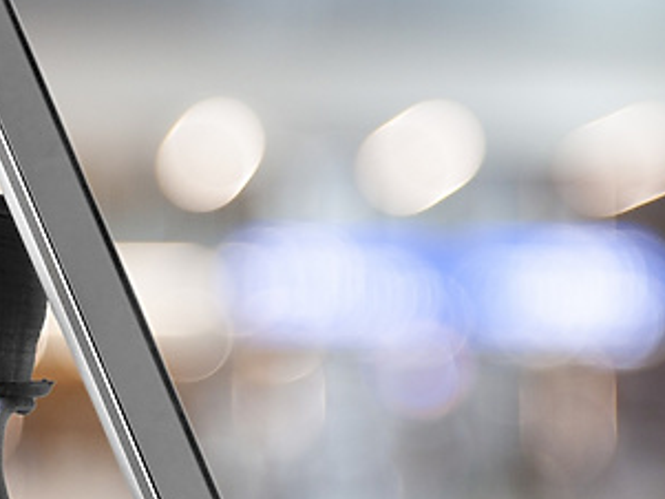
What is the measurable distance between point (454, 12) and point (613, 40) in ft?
1.14

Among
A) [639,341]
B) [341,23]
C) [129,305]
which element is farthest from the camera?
[639,341]

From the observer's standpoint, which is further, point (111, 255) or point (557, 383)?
point (557, 383)

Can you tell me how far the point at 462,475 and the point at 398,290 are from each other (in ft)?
1.13

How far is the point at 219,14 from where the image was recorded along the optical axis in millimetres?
2524

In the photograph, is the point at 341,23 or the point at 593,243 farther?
the point at 593,243

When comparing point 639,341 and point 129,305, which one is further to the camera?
point 639,341

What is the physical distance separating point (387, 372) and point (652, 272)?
0.50 metres

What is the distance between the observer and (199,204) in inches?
102

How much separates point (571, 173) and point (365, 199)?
53 cm

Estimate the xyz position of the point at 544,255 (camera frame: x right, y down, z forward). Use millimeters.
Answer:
(408, 11, 3197)

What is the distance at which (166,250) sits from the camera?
2.53m

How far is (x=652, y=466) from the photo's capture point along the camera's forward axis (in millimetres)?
2912

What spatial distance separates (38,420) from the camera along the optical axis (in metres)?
1.29

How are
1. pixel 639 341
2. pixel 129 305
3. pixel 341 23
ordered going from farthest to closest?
pixel 639 341, pixel 341 23, pixel 129 305

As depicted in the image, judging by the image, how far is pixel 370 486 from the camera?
294 cm

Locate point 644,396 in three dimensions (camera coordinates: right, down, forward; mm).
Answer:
(555, 262, 2961)

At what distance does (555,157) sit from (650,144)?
7.5 inches

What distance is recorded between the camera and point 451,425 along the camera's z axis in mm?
2950

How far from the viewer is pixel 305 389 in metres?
2.82

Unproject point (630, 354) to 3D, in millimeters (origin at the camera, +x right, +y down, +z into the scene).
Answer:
(528, 186, 2945)

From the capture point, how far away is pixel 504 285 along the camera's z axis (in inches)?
122

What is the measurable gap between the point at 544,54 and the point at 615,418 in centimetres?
76
